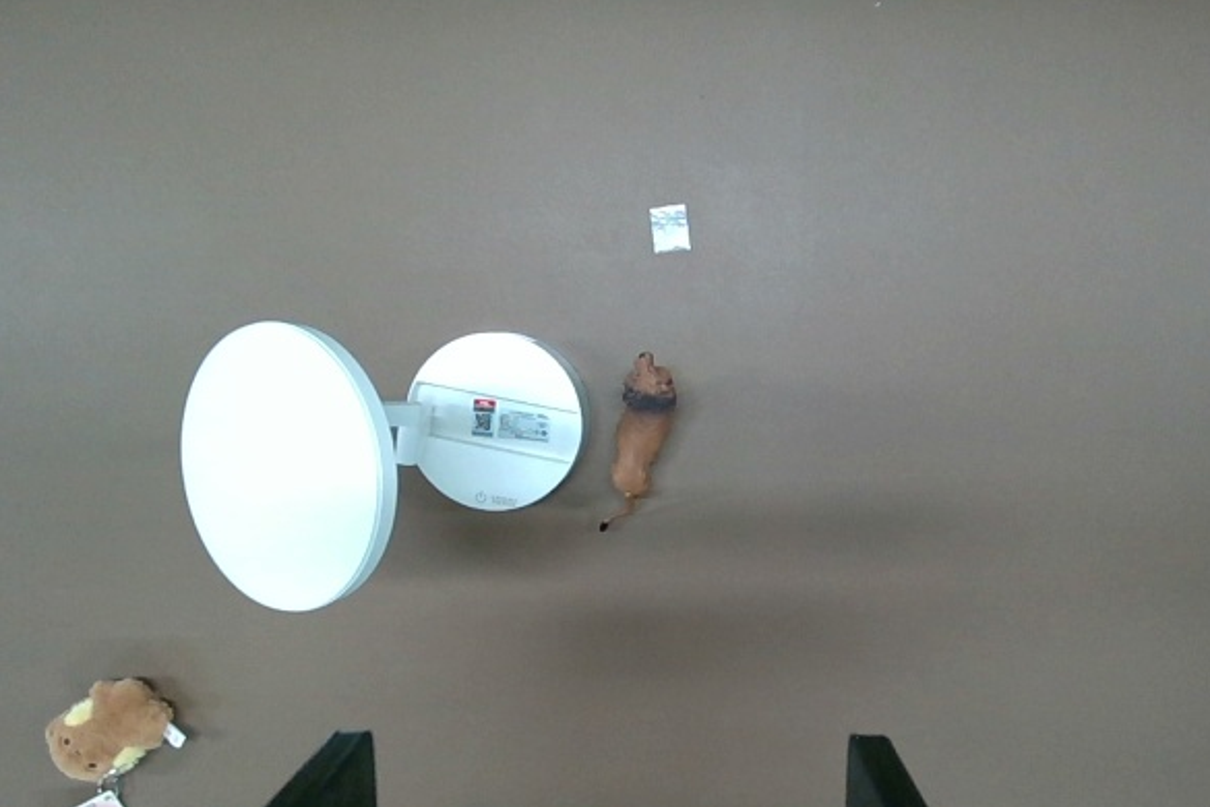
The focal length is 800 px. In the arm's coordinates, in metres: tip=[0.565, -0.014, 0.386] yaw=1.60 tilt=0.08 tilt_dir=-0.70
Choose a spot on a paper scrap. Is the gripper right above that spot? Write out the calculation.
Paper scrap: at (671, 230)
Going straight down, the gripper lands at: (680, 453)
Gap right in the picture ~ -0.004 m
Gap up in the picture ~ 0.150 m
Picture right, in the arm's axes = (cos(yaw), sin(yaw)) = (cos(1.60), sin(1.60)) = (-0.029, 1.000)
Picture up, in the arm's axes = (-sin(yaw), cos(yaw)) = (-1.000, -0.029)
Move = gap right * picture right + gap up * picture up = -0.004 * (-0.029, 1.000) + 0.150 * (-1.000, -0.029) = (-0.150, -0.008) m
Goal = tip + move = (0.565, -0.014) + (-0.150, -0.008) = (0.415, -0.022) m
Length of the move = sqrt((-0.150)**2 + (-0.008)**2) = 0.150 m
Lined up (within 0.02 m)? 0.150 >= 0.02, so no
